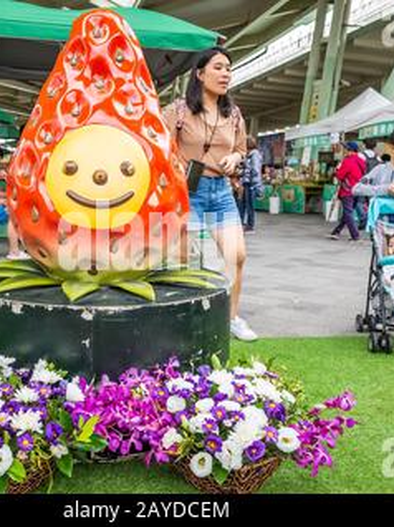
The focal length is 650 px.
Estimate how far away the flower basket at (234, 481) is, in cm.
219.1
